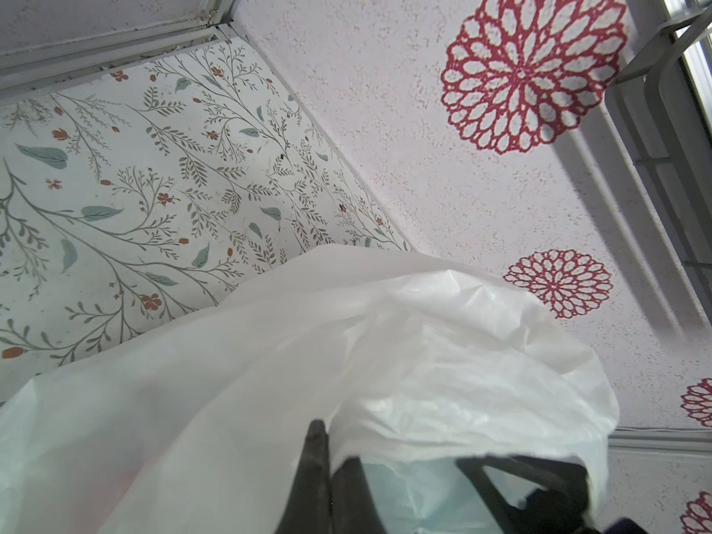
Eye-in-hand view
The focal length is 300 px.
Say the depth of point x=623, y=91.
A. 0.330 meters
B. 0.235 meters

A. 0.330 meters

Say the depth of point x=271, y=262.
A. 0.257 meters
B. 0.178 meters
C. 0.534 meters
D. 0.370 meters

D. 0.370 meters

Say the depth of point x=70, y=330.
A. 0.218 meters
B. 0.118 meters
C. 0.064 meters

A. 0.218 meters

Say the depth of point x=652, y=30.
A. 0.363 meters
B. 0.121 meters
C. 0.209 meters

A. 0.363 meters

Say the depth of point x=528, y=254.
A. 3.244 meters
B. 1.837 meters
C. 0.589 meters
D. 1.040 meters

C. 0.589 meters

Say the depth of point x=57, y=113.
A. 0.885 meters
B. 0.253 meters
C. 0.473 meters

B. 0.253 meters

